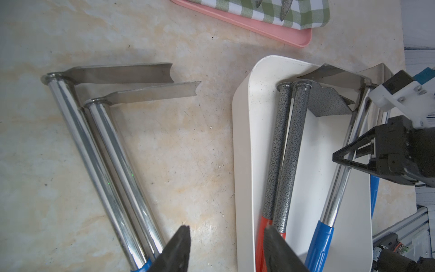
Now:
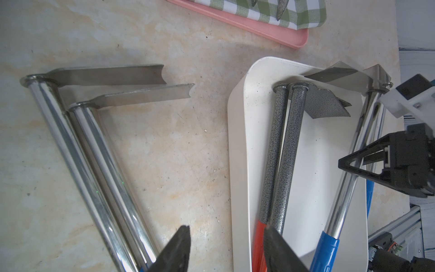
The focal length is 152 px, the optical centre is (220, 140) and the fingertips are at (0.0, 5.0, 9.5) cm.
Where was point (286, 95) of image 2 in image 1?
[290, 93]
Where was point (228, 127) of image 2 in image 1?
[233, 124]
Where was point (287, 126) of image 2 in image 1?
[291, 124]
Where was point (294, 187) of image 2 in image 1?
[297, 184]
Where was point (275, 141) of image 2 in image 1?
[279, 138]
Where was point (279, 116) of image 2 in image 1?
[282, 114]
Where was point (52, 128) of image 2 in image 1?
[69, 123]
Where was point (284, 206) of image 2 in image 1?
[287, 202]
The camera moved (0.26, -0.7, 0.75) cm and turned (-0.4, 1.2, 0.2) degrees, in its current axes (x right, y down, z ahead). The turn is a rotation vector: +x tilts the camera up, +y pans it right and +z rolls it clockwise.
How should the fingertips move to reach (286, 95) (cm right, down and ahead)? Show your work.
In image 1: (290, 93)
Lens distortion: small
Without the rotation = (290, 93) rotated by (0.4, -1.2, -0.2) degrees = (286, 92)
Parallax in y = 92 - 95 = -3 px, too small to triangulate
Estimated depth ≈ 26.4 cm
Right of the camera ≈ 11.4 cm
Down from the camera ≈ -7.4 cm
From the fingertips = (right, down, depth) - fingertips = (11.4, -7.4, 26.4) - (0.0, 5.0, 9.5) = (11.4, -12.4, 16.9) cm
Would closing now pinch that exact spot? no
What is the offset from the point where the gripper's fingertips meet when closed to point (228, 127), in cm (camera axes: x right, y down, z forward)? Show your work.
In image 1: (233, 124)
Lens distortion: small
Without the rotation = (233, 124) rotated by (0.4, -1.2, -0.2) degrees = (230, 123)
Parallax in y = 123 - 127 = -4 px, too small to triangulate
Estimated depth ≈ 24.9 cm
Right of the camera = (x - centre x) · depth / focal length = (228 - 220) · 24.9 / 152 = 1.3 cm
Down from the camera = (y - centre y) · depth / focal length = (127 - 140) · 24.9 / 152 = -2.1 cm
From the fingertips = (right, down, depth) - fingertips = (1.3, -2.1, 24.9) - (0.0, 5.0, 9.5) = (1.3, -7.1, 15.4) cm
Would closing now pinch that exact spot? no
